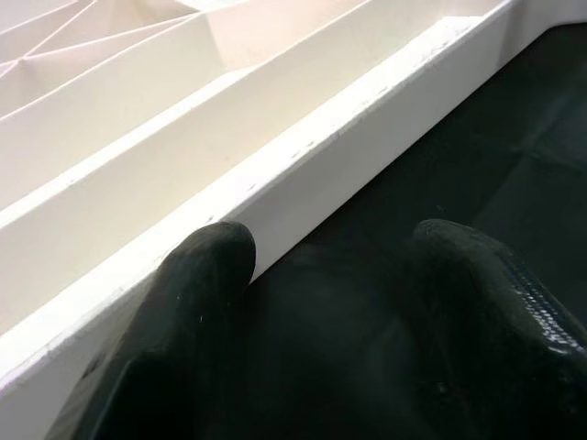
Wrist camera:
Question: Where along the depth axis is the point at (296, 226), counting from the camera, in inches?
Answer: 4.6 in

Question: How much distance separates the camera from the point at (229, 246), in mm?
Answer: 83 mm

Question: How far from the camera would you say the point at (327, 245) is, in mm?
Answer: 123 mm

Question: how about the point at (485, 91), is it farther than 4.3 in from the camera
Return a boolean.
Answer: true

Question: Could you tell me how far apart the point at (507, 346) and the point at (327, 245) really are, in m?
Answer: 0.068 m

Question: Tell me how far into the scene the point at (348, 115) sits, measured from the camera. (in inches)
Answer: 4.5 in

